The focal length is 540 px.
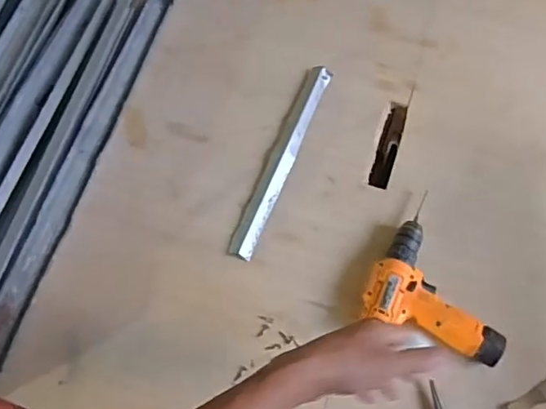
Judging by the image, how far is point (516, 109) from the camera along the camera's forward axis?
0.942 meters

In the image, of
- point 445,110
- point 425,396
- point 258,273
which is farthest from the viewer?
point 445,110

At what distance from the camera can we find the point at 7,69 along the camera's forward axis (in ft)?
3.054

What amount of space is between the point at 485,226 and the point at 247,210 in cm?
38.4

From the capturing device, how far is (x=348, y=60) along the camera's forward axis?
3.286 feet

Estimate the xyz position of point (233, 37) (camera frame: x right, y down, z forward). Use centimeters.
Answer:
(-7.7, -32.4, 102.9)

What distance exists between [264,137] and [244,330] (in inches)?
13.03

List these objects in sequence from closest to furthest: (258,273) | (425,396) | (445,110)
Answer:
(425,396), (258,273), (445,110)

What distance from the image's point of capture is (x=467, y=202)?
0.889 metres

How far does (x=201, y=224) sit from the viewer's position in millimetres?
886

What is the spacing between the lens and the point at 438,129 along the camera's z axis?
94.4cm

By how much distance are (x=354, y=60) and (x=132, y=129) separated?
1.410 ft

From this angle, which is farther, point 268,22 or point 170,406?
point 268,22

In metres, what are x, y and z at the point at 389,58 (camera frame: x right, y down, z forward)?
(0.221, -0.279, 1.008)

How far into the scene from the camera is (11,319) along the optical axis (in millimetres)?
810

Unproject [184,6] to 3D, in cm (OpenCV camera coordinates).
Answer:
(-17.5, -39.1, 104.5)

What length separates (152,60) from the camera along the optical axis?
3.311 ft

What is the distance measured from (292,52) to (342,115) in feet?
0.542

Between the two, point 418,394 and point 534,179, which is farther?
point 534,179

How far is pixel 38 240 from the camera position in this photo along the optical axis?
855 mm

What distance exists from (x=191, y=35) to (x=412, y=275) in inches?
23.87

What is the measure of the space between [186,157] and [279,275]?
269 millimetres
